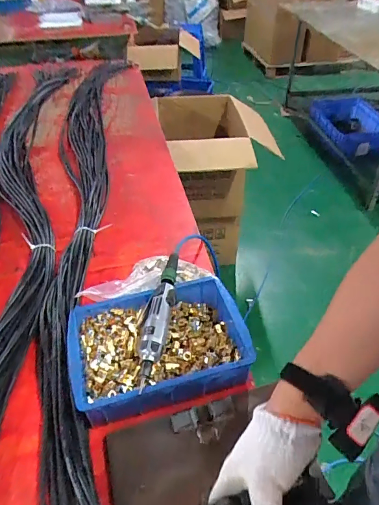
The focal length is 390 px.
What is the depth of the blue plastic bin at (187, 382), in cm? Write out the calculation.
Edges: (68, 376), (249, 332)
Physical size across the line of sight ≈ 33.6 cm
Size in pixels = √((249 - 68)² + (376 - 332)²) = 186 px
Distance from the camera = focal length · physical size / size in pixels = 390 · 33.6 / 186 = 70.5 cm
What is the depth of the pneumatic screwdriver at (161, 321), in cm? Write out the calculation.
Edges: (172, 252), (140, 392)
Physical size across the line of sight ≈ 25.7 cm
Size in pixels = √((172 - 140)² + (392 - 252)²) = 144 px
Distance from the camera = focal length · physical size / size in pixels = 390 · 25.7 / 144 = 69.6 cm
